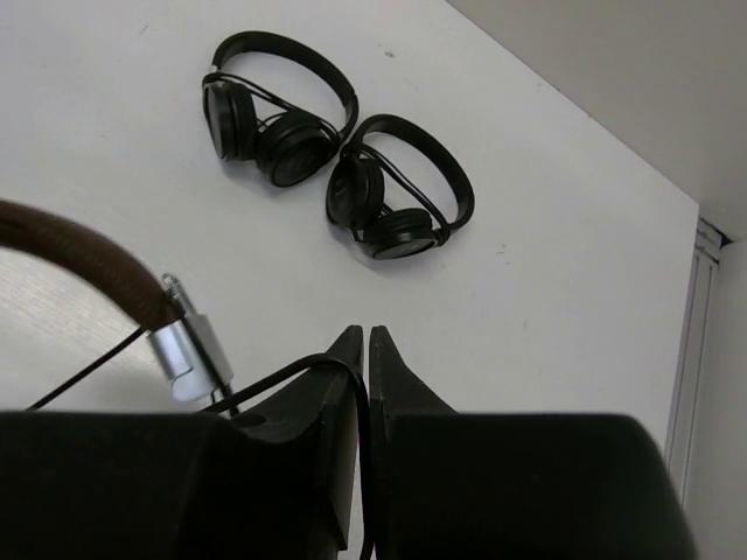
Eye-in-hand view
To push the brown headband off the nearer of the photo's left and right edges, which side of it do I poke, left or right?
Right.

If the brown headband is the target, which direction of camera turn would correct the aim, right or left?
Left.

